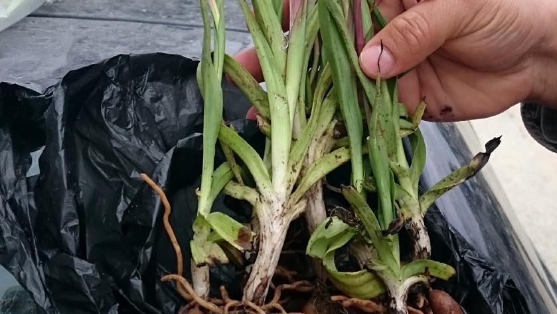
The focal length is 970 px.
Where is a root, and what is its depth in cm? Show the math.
Location: (166, 219)
Opposite edges: (147, 174), (183, 269)
Span in the image = √((183 - 147)² + (269 - 174)²) = 102 px
True span ≈ 4.7 cm
Depth = focal length · true span / span in the image = 970 · 4.7 / 102 = 44.7 cm
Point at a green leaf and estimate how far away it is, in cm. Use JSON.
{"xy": [210, 102], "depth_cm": 46.7}
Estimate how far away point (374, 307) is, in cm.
44.4
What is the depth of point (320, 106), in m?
0.48
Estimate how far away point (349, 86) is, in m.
0.47
